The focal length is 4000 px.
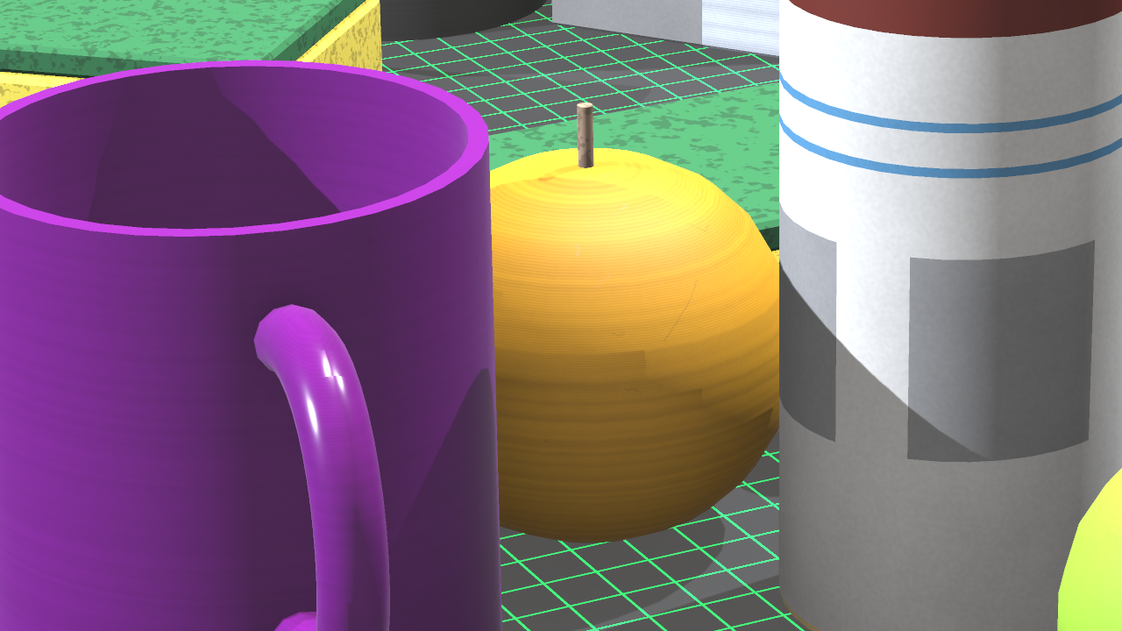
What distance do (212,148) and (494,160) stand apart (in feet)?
0.45

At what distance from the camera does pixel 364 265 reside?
1.826ft

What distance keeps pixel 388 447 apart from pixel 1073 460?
0.10 m

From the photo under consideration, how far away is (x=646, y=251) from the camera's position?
62.1 cm

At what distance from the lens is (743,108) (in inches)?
30.67

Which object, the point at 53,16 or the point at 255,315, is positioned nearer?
the point at 255,315

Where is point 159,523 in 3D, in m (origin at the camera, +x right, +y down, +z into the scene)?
(-0.057, 0.029, 0.564)

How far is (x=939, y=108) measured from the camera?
56.7cm

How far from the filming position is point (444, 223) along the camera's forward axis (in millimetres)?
566

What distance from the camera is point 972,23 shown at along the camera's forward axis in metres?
0.56

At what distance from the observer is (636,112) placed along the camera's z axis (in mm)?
778

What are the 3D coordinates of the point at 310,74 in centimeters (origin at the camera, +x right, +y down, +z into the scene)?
(-3.9, -3.7, 61.6)

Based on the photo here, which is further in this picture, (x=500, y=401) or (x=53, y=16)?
(x=53, y=16)

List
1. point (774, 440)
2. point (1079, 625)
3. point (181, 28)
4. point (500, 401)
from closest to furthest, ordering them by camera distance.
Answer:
point (1079, 625)
point (500, 401)
point (774, 440)
point (181, 28)

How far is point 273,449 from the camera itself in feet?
1.84

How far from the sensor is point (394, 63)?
889 millimetres

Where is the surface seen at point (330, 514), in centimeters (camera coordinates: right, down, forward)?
(-3.0, 2.6, 52.8)

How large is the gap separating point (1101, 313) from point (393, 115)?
112 millimetres

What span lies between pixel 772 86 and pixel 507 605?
192 mm

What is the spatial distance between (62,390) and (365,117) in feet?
0.25

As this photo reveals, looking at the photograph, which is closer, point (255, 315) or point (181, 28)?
point (255, 315)

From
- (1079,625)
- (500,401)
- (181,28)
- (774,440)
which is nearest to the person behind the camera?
(1079,625)

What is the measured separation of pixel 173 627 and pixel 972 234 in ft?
0.42
